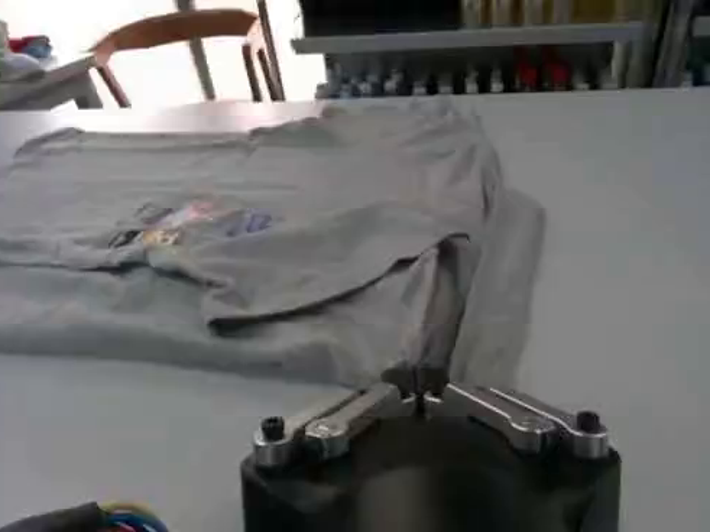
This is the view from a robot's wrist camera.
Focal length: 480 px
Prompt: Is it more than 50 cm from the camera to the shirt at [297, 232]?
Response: No

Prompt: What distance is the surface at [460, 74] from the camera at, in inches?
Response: Looks like 54.6 in.

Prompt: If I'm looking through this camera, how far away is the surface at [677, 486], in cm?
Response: Depth: 18.4 cm.

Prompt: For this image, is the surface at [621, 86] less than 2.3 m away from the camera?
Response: Yes

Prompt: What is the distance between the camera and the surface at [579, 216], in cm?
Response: Roughly 35.3 cm from the viewpoint.

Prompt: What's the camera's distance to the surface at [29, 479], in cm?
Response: 23.8 cm or so.

